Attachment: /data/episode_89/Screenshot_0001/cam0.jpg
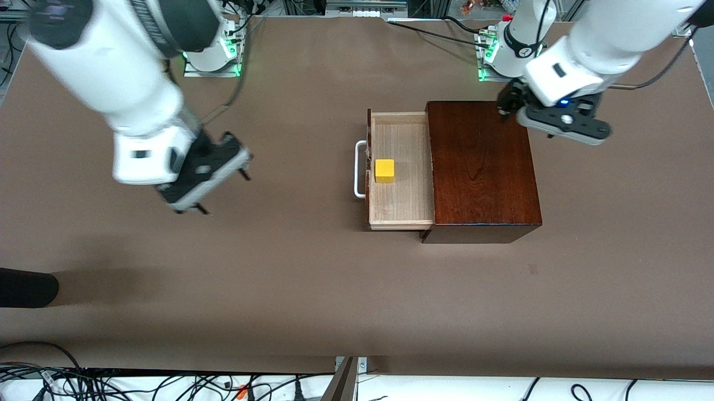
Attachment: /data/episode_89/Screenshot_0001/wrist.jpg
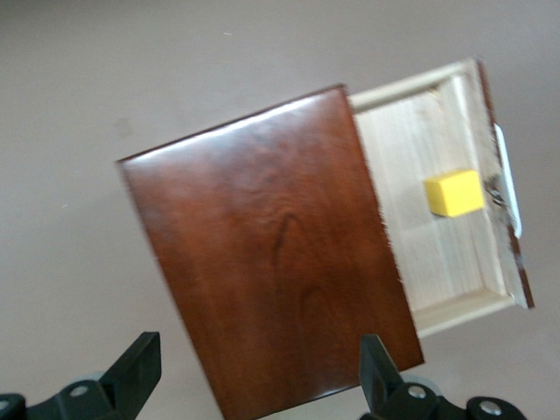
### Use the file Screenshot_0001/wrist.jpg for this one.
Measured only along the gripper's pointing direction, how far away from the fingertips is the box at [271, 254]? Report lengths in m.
0.215

